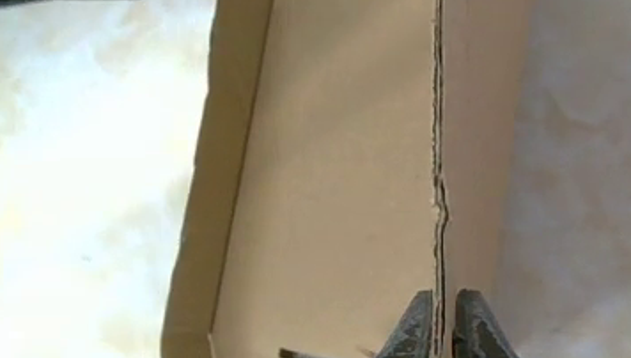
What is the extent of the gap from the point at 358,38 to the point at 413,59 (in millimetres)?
29

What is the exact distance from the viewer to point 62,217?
401mm

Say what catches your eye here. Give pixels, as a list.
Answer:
- upright panel (486,38)

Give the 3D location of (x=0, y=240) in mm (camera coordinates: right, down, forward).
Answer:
(-151, 31, 414)

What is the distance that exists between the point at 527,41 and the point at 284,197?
12.4 centimetres

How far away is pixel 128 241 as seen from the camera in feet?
1.251

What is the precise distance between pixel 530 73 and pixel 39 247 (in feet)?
0.823

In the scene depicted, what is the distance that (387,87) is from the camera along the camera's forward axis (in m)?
0.329

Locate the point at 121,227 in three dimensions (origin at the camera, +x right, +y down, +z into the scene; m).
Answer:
(-0.088, 0.023, 0.385)

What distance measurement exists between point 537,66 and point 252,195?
5.39 inches

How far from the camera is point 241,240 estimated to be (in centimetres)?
35.0

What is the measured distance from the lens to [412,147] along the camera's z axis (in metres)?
0.318

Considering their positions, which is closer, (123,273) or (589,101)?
(589,101)

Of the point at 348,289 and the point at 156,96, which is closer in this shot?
the point at 348,289

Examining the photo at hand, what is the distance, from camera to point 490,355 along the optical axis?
105mm

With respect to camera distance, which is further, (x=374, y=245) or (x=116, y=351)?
(x=116, y=351)

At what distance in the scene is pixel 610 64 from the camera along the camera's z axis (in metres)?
0.297

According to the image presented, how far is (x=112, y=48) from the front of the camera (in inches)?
16.04
